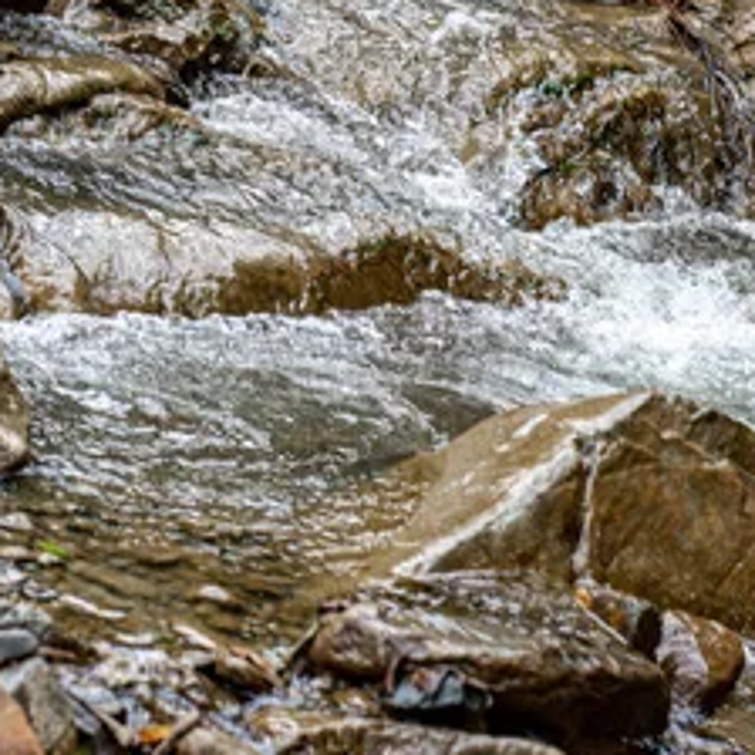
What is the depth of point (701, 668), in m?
3.55
